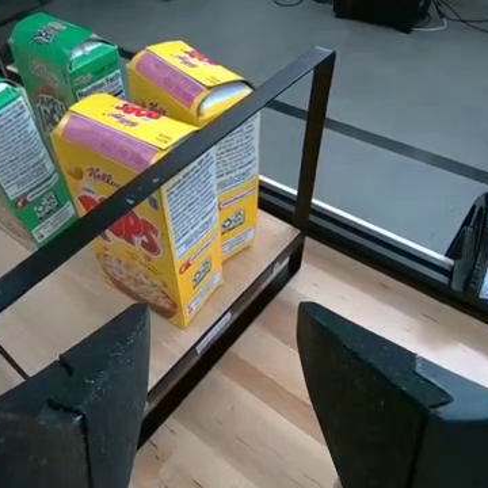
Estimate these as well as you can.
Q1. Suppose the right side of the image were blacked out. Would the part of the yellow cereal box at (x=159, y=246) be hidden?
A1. no

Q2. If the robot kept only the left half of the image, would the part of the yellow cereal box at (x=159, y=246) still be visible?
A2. yes

